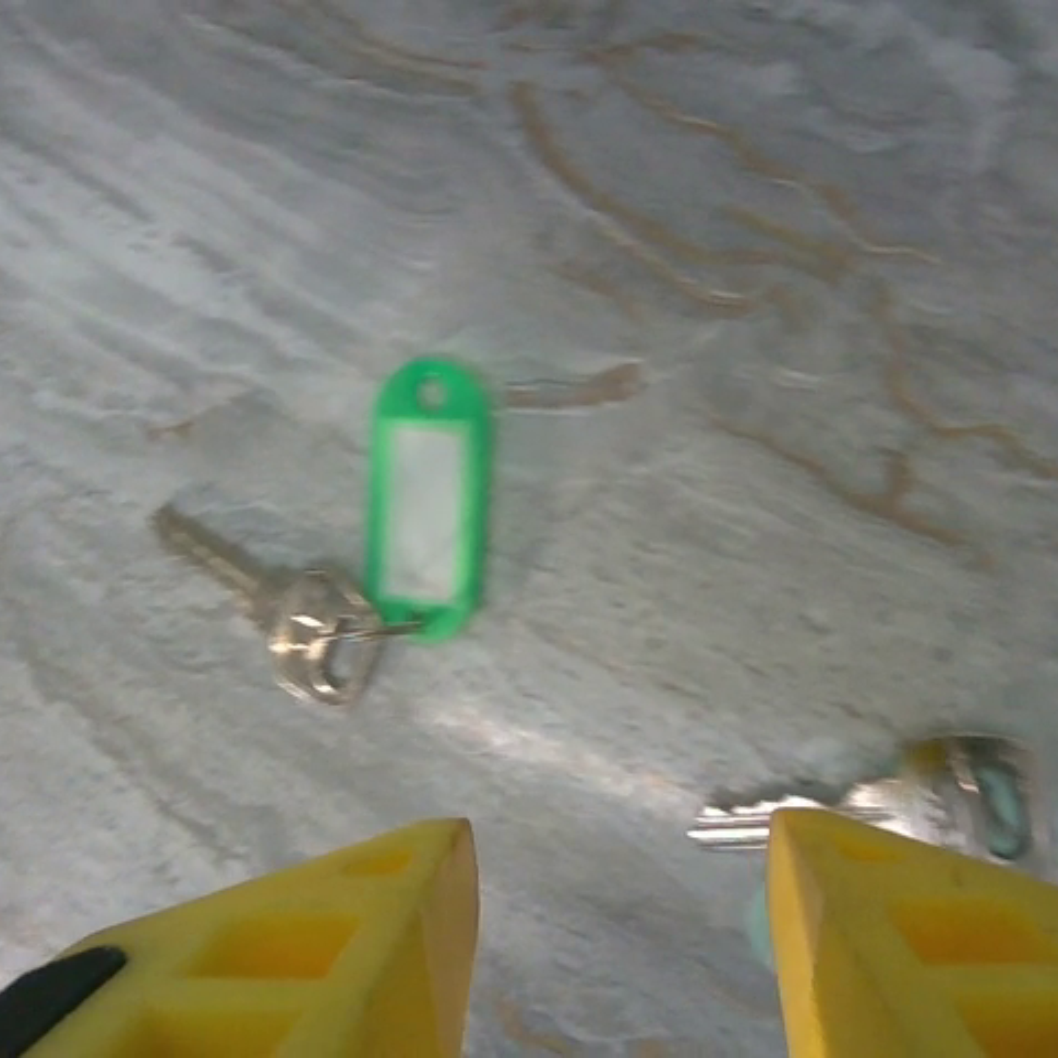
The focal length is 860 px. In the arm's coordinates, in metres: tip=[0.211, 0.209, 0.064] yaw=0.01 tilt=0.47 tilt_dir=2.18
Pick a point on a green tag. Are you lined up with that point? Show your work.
Green tag: at (428, 514)
Going straight down, the gripper lands at: (704, 726)
Offset right in the picture ~ -0.047 m
Offset up in the picture ~ 0.035 m
Picture right, in the arm's axes = (cos(yaw), sin(yaw)) = (cos(0.01), sin(0.01)) = (1.000, 0.010)
Picture up, in the arm's axes = (-sin(yaw), cos(yaw)) = (-0.010, 1.000)
Move = offset right * picture right + offset up * picture up = -0.047 * (1.000, 0.010) + 0.035 * (-0.010, 1.000) = (-0.047, 0.035) m
Target = tip + move = (0.211, 0.209) + (-0.047, 0.035) = (0.164, 0.244) m
Distance to move = sqrt((-0.047)**2 + 0.035**2) = 0.059 m
Lined up (within 0.02 m)? 0.059 >= 0.02, so no
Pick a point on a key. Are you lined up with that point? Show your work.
Key: at (283, 607)
Going straight down, the gripper lands at: (704, 726)
Offset right in the picture ~ -0.078 m
Offset up in the picture ~ 0.019 m
Picture right, in the arm's axes = (cos(yaw), sin(yaw)) = (cos(0.01), sin(0.01)) = (1.000, 0.010)
Picture up, in the arm's axes = (-sin(yaw), cos(yaw)) = (-0.010, 1.000)
Move = offset right * picture right + offset up * picture up = -0.078 * (1.000, 0.010) + 0.019 * (-0.010, 1.000) = (-0.078, 0.018) m
Target = tip + move = (0.211, 0.209) + (-0.078, 0.018) = (0.133, 0.227) m
Distance to move = sqrt((-0.078)**2 + 0.018**2) = 0.080 m
Lined up (within 0.02 m)? 0.080 >= 0.02, so no
